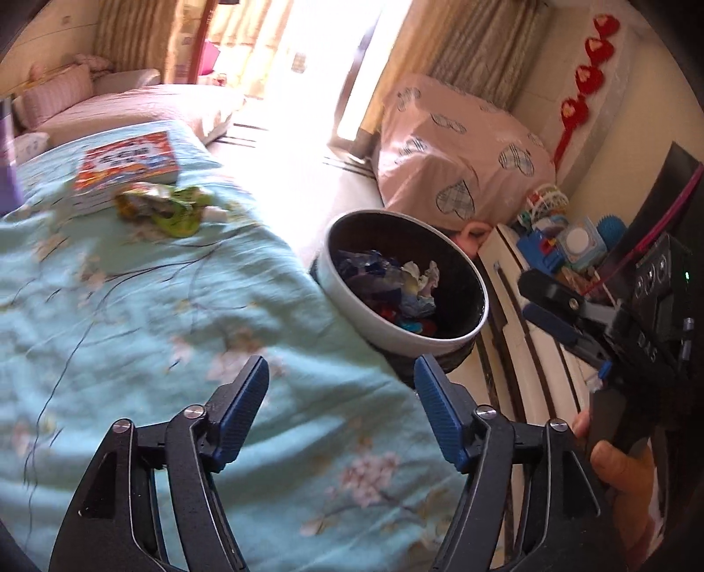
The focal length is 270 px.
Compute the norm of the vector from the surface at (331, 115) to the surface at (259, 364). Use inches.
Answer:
About 92 inches
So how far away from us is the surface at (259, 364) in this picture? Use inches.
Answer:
About 4 inches
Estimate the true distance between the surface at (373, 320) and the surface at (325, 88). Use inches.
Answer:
About 134 inches
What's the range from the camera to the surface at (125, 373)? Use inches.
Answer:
About 6 inches
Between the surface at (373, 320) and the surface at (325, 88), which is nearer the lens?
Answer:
The surface at (373, 320)
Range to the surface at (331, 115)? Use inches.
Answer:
About 76 inches
